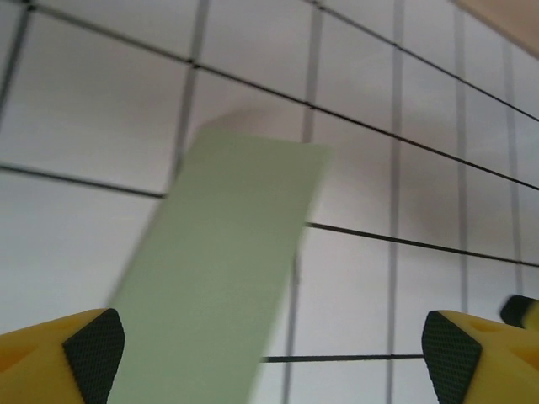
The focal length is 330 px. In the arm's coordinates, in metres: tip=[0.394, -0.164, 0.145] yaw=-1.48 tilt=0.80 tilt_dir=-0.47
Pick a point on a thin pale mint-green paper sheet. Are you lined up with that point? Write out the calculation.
Thin pale mint-green paper sheet: at (197, 298)
Where the gripper would land if lowered straight down: (186, 298)
Gap right in the picture ≈ 0.006 m
Gap up in the picture ≈ 0.000 m
Picture right, in the arm's axes = (cos(yaw), sin(yaw)) = (cos(-1.48), sin(-1.48)) = (0.091, -0.996)
Picture up, in the arm's axes = (-sin(yaw), cos(yaw)) = (0.996, 0.091)
Move = gap right × picture right + gap up × picture up = 0.006 × (0.091, -0.996) + 0.000 × (0.996, 0.091) = (0.001, -0.006) m
Goal = tip + move = (0.394, -0.164) + (0.001, -0.006) = (0.395, -0.170) m
Length of the move = √(0.001² + (-0.006)²) = 0.006 m
Lined up (within 0.02 m)? 0.006 < 0.02, so yes
